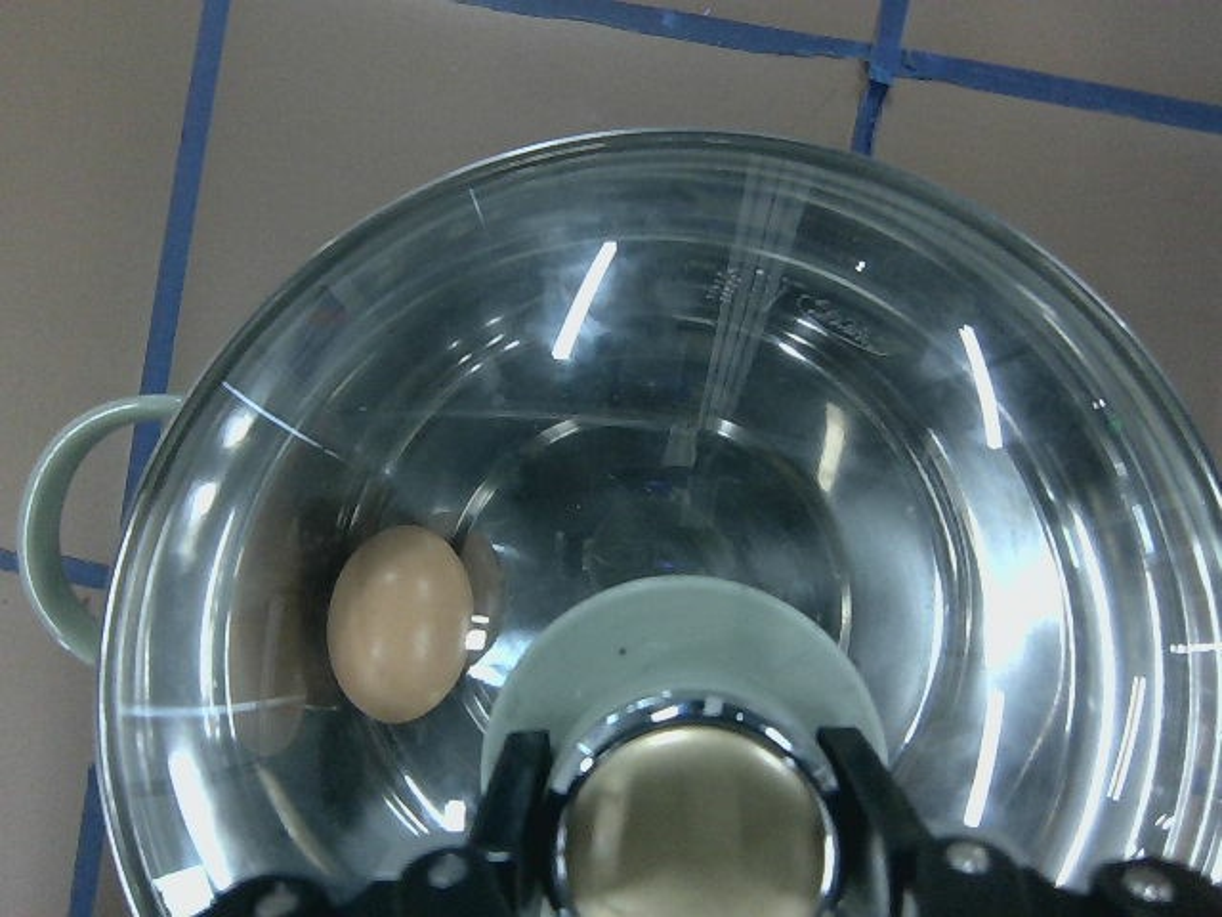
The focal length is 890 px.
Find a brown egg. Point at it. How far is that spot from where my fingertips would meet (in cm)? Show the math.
Where the fingertips would meet: pixel (680, 778), depth ≈ 16.0 cm
Brown egg: pixel (401, 600), depth ≈ 25.6 cm
Ahead = object depth − fingertip depth = 25.6 − 16.0 = 9.6 cm
Right of the fingertips ≈ -7.3 cm
Down from the fingertips ≈ -1.7 cm
Straight-line distance = √(ahead² + right² + down²) = √(9.6² + (-7.3)² + (-1.7)²) = 12.2 cm
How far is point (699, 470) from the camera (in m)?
0.288
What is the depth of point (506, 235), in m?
0.209
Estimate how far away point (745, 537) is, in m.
0.290
